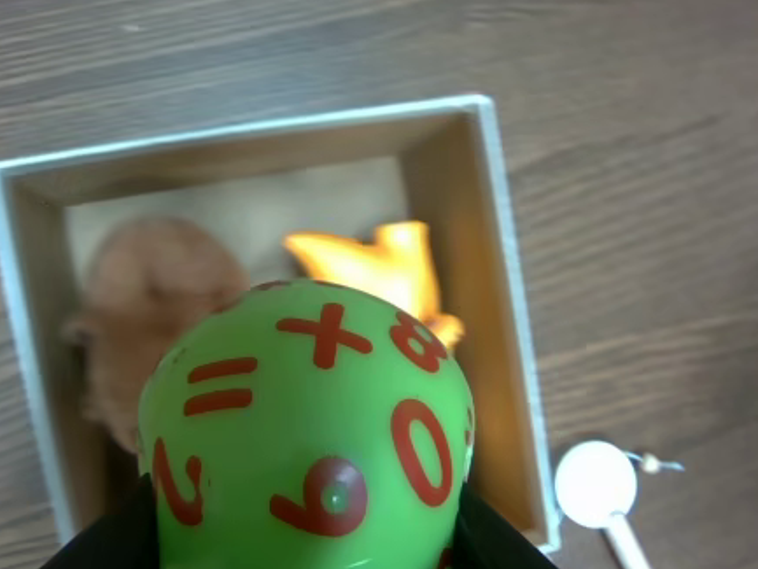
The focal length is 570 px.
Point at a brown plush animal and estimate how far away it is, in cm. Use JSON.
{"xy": [168, 277], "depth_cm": 20.4}
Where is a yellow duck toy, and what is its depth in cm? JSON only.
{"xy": [386, 268], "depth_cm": 25.9}
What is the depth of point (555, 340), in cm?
34.1
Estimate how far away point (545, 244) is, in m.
0.338
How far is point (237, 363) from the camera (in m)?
0.081
